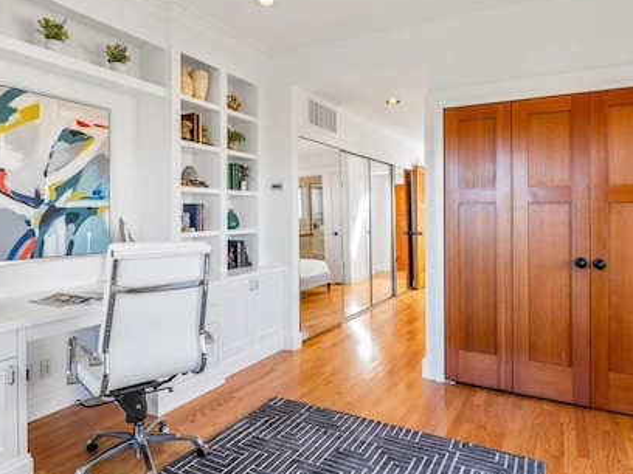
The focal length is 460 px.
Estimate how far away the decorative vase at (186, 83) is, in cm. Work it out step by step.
Edges: (186, 67), (187, 95)
Actual size: about 22.8 cm
Size in pixels = sqrt((187 - 186)^2 + (95 - 67)^2) = 28 px
Distance from the camera = focal length * actual size / size in pixels = 460 * 22.8 / 28 = 374.6 cm
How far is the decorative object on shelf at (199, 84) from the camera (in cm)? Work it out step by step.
Edges: (199, 68), (202, 100)
Actual size: about 26.1 cm
Size in pixels = sqrt((202 - 199)^2 + (100 - 68)^2) = 32 px
Distance from the camera = focal length * actual size / size in pixels = 460 * 26.1 / 32 = 375.2 cm
